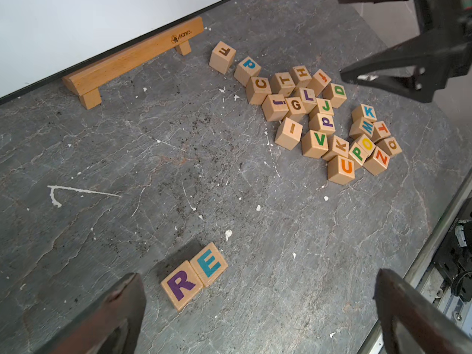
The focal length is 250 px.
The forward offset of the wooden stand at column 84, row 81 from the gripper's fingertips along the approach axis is 20 centimeters.
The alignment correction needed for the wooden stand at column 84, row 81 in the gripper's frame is 18 centimeters left and 3 centimeters up.
